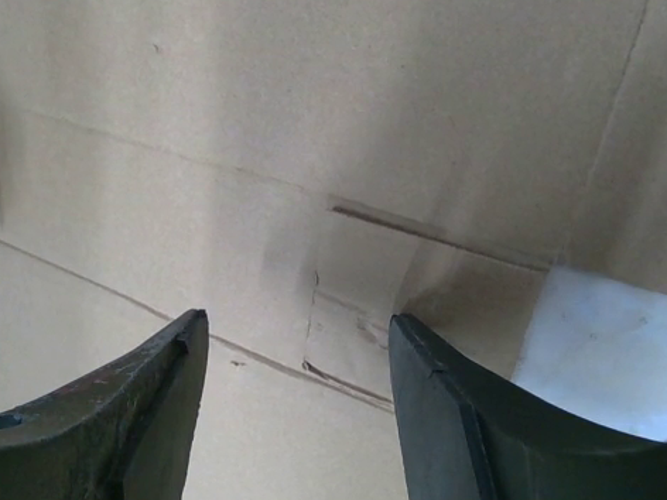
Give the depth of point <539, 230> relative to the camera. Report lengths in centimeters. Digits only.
12.8
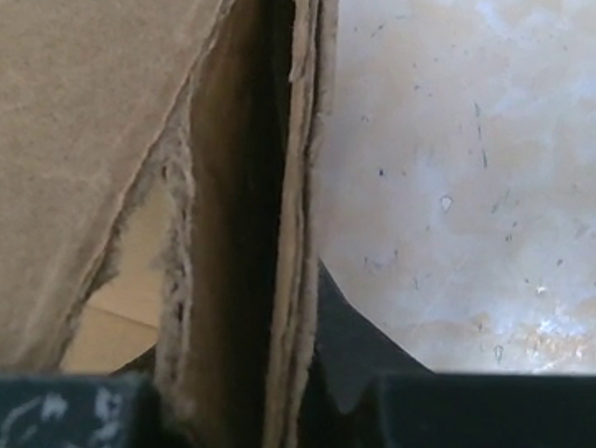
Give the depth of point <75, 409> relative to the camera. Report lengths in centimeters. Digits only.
3.3
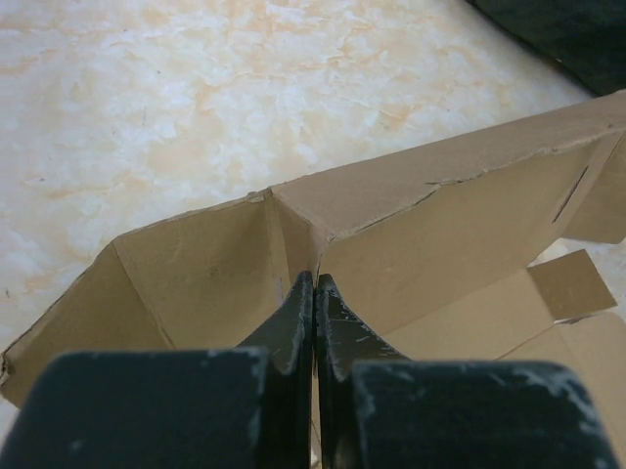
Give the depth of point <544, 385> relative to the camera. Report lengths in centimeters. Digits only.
3.2
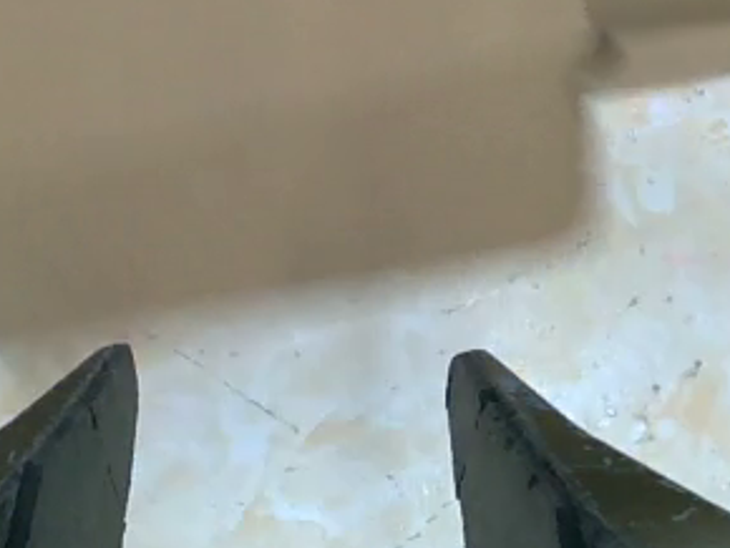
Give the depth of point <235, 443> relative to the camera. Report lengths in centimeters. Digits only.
28.8
